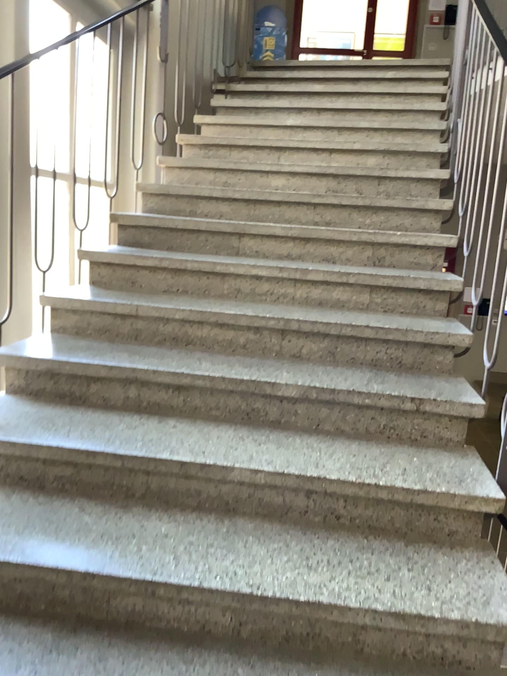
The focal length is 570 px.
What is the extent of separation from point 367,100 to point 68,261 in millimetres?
2266

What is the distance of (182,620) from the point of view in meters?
1.34

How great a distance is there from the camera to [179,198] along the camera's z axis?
10.1ft

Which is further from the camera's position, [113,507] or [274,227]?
[274,227]

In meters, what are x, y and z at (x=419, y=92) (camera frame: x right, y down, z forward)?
(1.15, -1.64, 3.89)

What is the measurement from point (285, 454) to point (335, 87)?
130 inches

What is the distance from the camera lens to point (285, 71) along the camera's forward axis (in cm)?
439

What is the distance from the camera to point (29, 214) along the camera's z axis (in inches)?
85.4

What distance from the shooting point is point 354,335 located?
2.04m

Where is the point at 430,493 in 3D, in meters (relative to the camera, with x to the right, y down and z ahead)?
(0.47, 0.43, 1.50)

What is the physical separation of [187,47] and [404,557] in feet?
11.7

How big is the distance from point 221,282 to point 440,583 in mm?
1439

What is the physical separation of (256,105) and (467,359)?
270cm

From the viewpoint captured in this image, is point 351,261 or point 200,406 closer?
point 200,406

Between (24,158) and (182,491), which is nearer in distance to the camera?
(182,491)

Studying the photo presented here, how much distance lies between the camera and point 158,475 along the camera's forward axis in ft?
5.26

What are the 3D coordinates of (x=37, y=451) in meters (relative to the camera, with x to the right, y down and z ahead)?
(-0.63, 0.35, 1.65)

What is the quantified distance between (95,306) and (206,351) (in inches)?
18.8

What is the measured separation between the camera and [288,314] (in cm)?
212

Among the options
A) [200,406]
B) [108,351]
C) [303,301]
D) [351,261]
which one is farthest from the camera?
[351,261]

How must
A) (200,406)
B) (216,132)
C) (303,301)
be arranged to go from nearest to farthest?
(200,406) → (303,301) → (216,132)

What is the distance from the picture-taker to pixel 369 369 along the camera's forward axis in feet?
6.57

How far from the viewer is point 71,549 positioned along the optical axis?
4.54 ft
